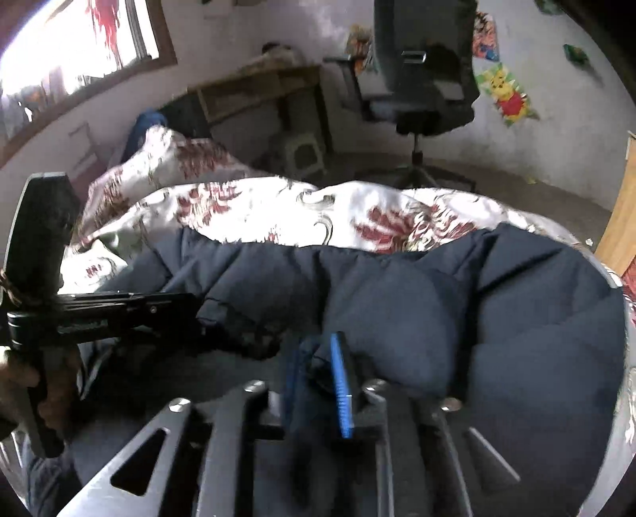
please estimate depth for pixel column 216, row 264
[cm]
about 18.5 centimeters
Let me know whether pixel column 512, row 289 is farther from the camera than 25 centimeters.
no
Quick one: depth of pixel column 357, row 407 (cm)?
about 7.2 centimeters
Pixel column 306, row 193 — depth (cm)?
about 31.7 centimeters
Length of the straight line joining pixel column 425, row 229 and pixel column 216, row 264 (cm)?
about 21.7 centimeters
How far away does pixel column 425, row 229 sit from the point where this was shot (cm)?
about 25.0 centimeters
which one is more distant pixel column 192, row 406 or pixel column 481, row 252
pixel column 481, row 252
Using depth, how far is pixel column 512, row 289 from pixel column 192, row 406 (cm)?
about 17.1 centimeters
